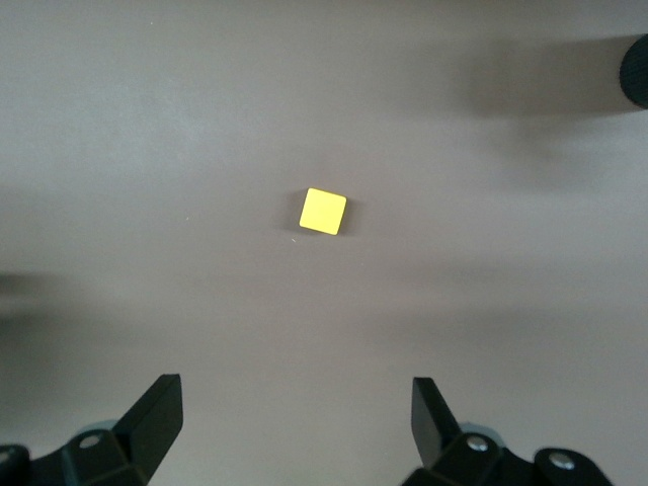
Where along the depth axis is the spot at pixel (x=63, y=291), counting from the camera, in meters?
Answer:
approx. 0.562 meters
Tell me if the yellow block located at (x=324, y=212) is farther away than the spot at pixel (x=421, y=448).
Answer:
yep
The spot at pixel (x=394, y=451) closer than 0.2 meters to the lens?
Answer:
nope
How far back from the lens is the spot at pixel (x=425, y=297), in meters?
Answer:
approx. 0.565 meters
